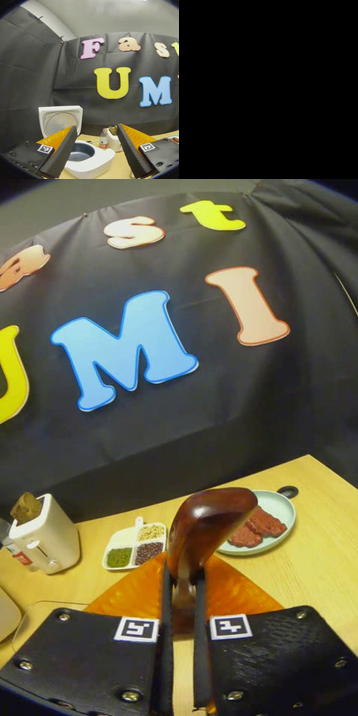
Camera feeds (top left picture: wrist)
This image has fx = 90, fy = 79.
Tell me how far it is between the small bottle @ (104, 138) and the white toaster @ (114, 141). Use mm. 80 mm
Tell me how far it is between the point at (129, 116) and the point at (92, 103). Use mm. 376 mm
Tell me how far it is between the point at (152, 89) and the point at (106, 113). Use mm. 507 mm
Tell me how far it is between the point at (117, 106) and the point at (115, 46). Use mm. 741 mm
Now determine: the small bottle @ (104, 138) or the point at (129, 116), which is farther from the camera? the point at (129, 116)
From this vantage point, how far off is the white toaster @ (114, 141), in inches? 18.2 in
